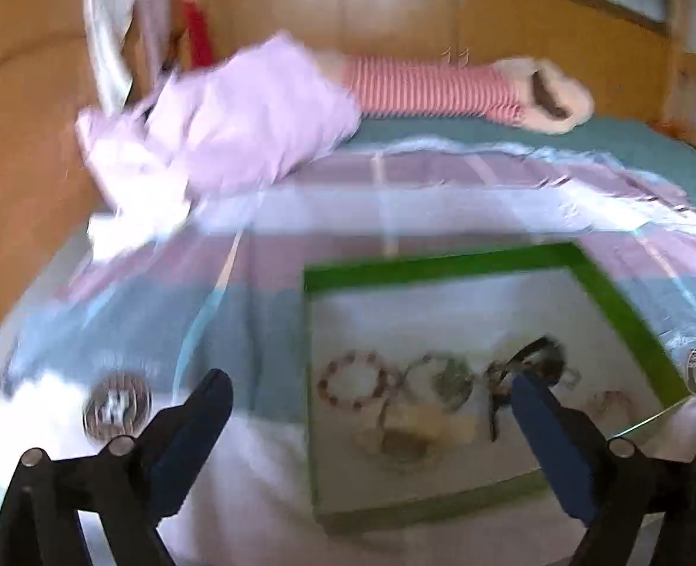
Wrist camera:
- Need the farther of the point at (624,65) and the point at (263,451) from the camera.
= point at (624,65)
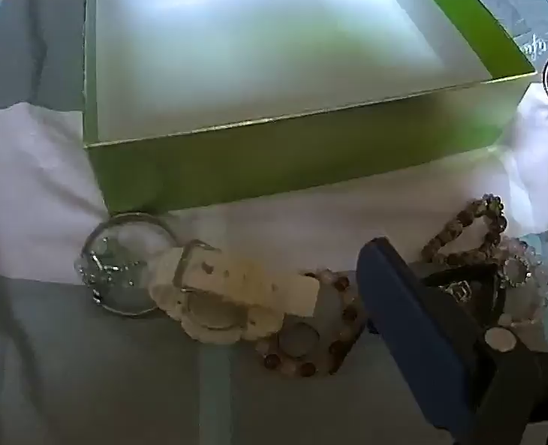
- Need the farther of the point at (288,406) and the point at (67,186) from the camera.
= point at (67,186)
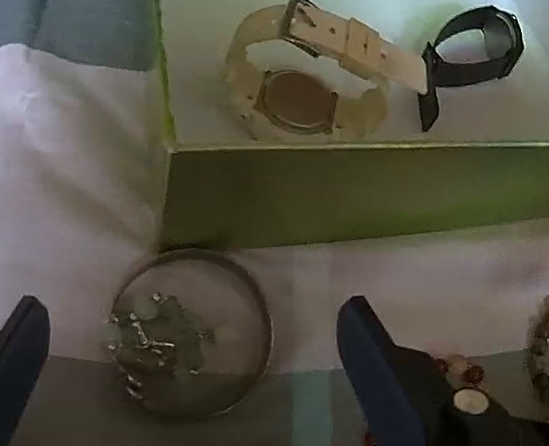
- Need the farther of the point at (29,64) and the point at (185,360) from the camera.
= point at (29,64)
